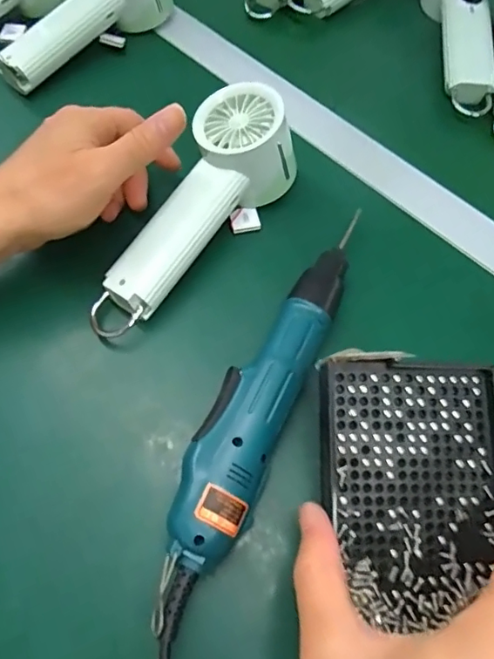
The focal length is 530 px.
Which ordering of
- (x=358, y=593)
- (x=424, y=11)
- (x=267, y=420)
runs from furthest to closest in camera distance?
1. (x=424, y=11)
2. (x=267, y=420)
3. (x=358, y=593)

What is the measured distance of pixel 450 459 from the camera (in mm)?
272

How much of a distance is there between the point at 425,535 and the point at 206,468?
0.370ft

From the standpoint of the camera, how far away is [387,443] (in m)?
0.271

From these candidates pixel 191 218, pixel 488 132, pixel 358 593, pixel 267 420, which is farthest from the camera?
pixel 488 132

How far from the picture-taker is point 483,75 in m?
0.441

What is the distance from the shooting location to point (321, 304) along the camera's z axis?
334mm

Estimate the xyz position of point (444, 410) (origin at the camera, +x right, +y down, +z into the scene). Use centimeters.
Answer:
(10.2, 4.1, 27.6)

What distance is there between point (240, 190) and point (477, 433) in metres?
0.207

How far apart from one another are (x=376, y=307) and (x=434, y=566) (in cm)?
15.8

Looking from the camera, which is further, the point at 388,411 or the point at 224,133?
the point at 224,133

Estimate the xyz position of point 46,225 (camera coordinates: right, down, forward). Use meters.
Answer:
(-0.117, -0.061, 0.304)

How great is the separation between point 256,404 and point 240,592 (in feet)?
0.328

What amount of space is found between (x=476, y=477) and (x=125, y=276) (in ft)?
0.754

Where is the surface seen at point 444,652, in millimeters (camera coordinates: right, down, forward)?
(67, 109, 188)

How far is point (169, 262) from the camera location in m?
0.343

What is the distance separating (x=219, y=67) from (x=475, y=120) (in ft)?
0.760

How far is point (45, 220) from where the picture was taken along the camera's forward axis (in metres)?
0.301

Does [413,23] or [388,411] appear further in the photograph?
[413,23]

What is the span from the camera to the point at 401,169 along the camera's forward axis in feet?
1.343

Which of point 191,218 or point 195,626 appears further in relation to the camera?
point 191,218

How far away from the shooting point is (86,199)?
0.974ft

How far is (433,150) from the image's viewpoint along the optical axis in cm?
46.7
